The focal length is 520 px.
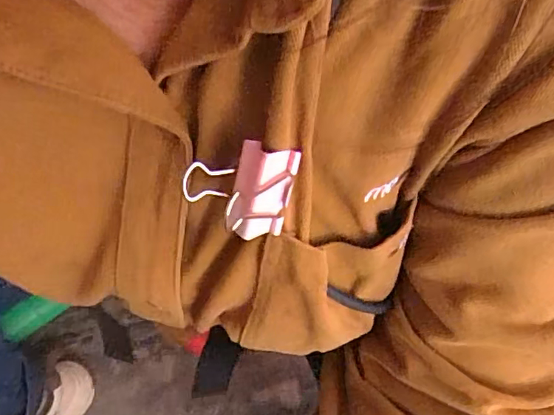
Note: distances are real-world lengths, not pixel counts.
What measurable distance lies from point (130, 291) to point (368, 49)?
0.154 metres

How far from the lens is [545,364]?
211 mm

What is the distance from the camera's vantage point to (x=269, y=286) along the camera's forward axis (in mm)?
215

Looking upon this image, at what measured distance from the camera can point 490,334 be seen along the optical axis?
0.208 meters

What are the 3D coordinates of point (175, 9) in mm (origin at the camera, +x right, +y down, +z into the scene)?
(-35, -68, 177)

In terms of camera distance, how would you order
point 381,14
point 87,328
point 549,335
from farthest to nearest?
point 87,328, point 549,335, point 381,14

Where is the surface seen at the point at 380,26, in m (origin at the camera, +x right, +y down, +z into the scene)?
(0.031, -0.054, 0.154)

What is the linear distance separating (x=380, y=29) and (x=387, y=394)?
0.568 ft

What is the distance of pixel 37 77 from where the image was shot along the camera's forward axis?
0.170 m

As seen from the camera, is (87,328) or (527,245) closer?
(527,245)

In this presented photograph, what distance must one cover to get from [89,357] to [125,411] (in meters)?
0.104

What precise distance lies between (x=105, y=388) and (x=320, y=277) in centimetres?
66.3

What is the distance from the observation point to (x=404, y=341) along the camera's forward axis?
239mm

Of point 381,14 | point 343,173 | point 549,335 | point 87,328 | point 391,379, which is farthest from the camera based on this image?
point 87,328

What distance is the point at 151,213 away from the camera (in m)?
0.222

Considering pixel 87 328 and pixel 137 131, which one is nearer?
pixel 137 131

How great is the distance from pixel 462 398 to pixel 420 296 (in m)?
0.048

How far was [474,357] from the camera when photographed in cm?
21.7

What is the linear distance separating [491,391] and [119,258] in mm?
173

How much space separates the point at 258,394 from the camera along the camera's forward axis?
0.774 m

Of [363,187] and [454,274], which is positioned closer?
[363,187]

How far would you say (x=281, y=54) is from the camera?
0.513 ft

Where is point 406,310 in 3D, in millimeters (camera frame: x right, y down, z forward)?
(59, 47, 235)
